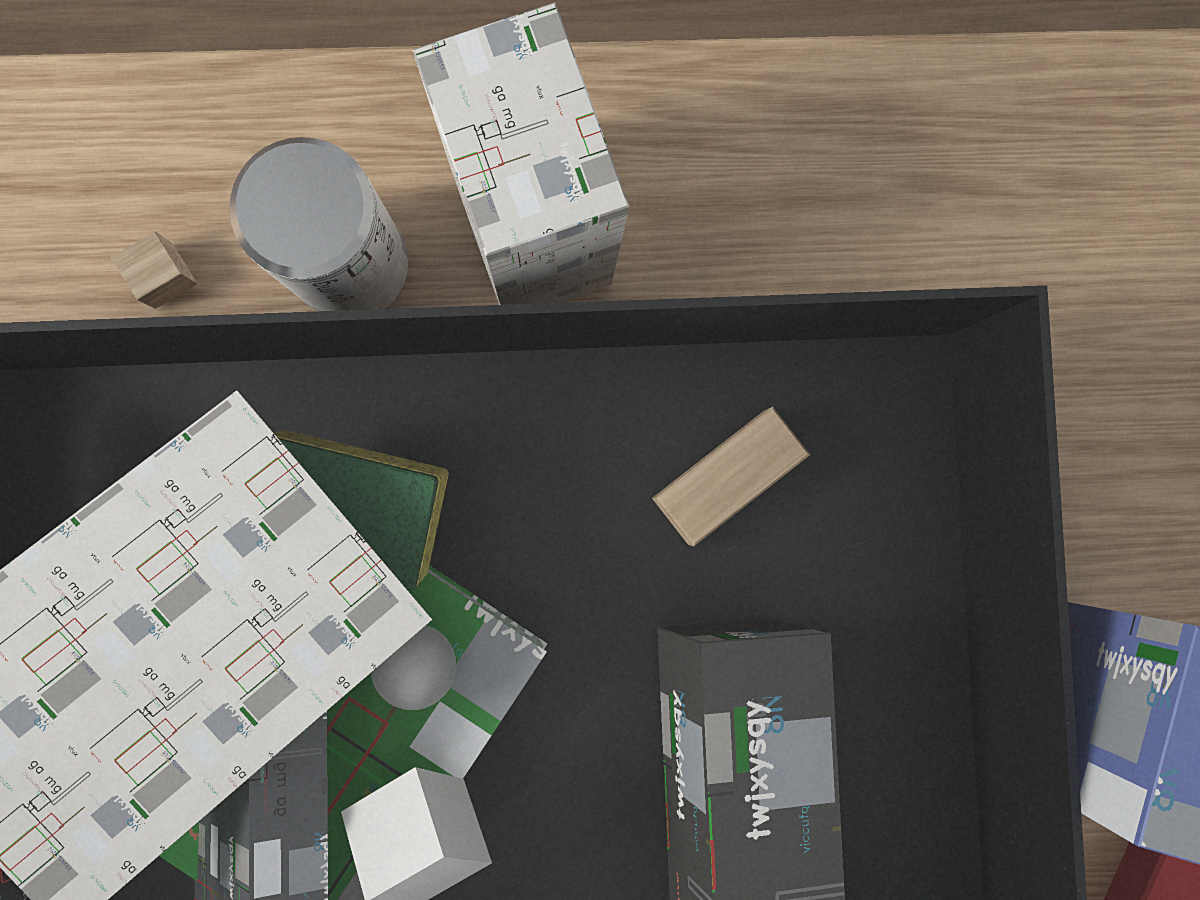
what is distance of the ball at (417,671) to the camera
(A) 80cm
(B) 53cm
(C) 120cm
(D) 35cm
B
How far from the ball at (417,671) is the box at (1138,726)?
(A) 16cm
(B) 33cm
B
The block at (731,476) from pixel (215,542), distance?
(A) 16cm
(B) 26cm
B
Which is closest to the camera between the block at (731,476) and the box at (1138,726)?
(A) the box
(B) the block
A
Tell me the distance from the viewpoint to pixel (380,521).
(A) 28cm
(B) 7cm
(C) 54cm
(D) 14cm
C
